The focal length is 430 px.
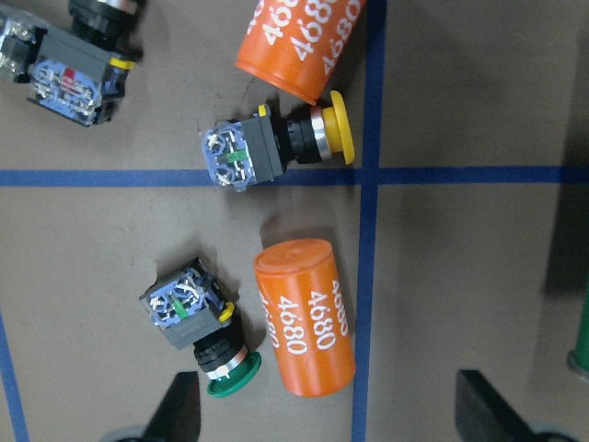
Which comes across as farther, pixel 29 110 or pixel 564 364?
pixel 564 364

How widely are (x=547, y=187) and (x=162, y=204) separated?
229mm

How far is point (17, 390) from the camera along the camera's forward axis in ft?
0.968

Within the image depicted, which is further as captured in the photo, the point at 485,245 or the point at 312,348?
the point at 485,245

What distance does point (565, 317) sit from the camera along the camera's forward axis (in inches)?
10.80

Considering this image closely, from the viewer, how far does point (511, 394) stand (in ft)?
0.963

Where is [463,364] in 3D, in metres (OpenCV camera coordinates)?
(0.112, 0.095, 0.288)

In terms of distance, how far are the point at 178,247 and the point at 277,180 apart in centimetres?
7.5

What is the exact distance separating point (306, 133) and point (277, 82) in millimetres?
30

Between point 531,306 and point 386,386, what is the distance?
10.9 centimetres

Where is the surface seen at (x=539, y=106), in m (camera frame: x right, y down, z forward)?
(0.137, -0.066, 0.240)

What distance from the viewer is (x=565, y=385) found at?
0.953 feet

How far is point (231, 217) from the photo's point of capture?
264 mm

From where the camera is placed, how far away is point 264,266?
9.28 inches

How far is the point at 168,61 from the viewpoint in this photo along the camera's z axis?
0.780 feet

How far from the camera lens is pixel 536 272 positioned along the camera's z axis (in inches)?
10.47

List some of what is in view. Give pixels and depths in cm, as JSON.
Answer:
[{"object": "yellow-capped button", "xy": [277, 152], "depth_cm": 22.5}, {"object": "green-capped button", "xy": [204, 330], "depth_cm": 25.1}]

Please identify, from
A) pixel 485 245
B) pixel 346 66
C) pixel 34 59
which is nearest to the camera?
pixel 34 59
